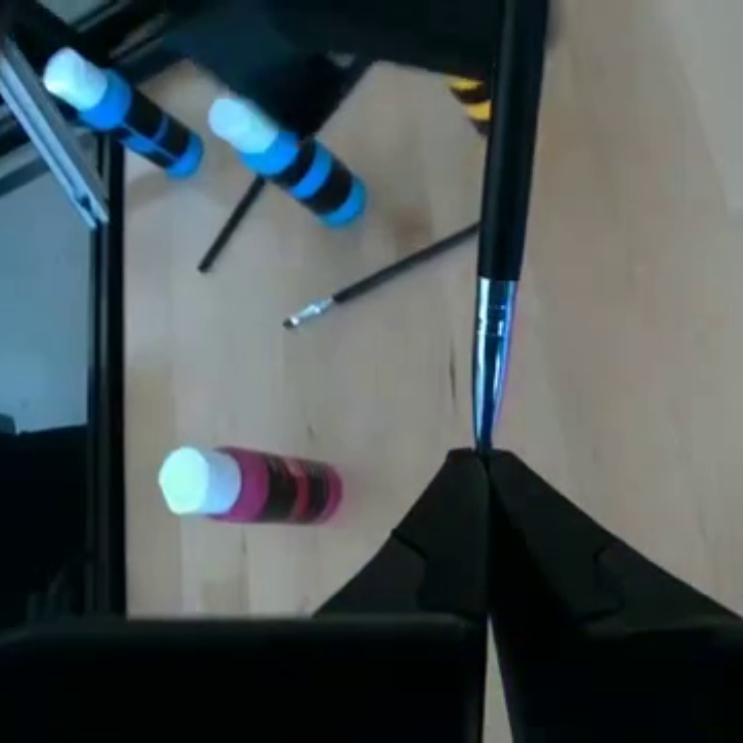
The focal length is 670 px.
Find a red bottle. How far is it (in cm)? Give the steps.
Pixel: (242, 486)
Endpoints: (249, 521), (251, 451)
Span in the image = sqrt((251 - 249)^2 + (521 - 451)^2) = 70 px
Real span: about 3.1 cm
Distance from the camera = focal length * real span / span in the image = 670 * 3.1 / 70 = 29.7 cm
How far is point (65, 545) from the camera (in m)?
0.42
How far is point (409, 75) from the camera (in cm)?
39.9
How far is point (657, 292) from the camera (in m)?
0.31
